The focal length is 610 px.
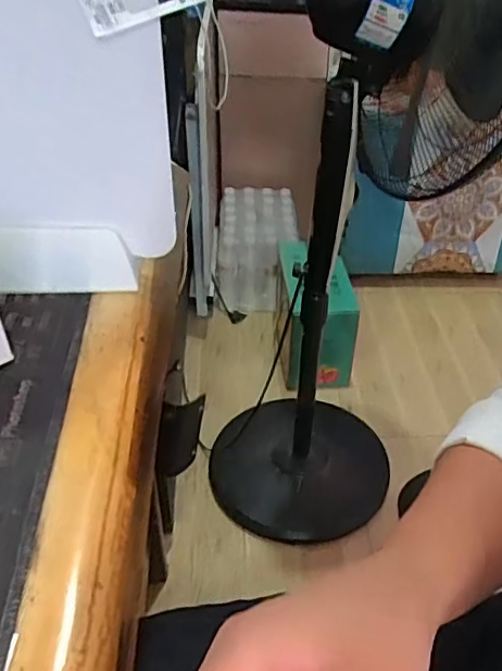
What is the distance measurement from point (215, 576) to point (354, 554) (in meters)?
0.27

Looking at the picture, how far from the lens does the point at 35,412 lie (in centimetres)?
38.6

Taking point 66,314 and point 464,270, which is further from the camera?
point 464,270

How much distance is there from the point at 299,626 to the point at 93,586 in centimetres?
12.6

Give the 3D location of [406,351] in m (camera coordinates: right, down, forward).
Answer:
(0.411, 0.044, 1.565)

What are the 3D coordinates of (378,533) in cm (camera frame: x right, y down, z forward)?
(25.7, 39.7, 119.0)

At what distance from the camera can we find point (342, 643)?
0.22 m

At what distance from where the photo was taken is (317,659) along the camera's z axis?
21.2 cm

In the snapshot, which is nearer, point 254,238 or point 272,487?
point 272,487

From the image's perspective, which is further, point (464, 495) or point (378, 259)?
point (378, 259)

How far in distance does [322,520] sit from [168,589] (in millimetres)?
324

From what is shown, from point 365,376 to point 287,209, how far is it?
54.5 centimetres

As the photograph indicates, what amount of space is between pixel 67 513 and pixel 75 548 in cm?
2.1

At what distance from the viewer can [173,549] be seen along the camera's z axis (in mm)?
1139

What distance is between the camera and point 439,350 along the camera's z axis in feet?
5.18

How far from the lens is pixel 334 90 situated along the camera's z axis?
802 mm

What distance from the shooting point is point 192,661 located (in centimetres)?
48.1

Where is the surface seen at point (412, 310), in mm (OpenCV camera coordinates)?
(463, -71, 1705)

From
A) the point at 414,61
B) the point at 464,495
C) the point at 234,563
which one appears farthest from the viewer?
the point at 234,563

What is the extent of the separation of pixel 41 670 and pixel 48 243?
0.31m

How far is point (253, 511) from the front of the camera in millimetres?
1214

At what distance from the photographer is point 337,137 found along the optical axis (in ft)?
2.80

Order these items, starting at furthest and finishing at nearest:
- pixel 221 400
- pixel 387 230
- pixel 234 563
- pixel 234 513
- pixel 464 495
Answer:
pixel 387 230, pixel 221 400, pixel 234 513, pixel 234 563, pixel 464 495
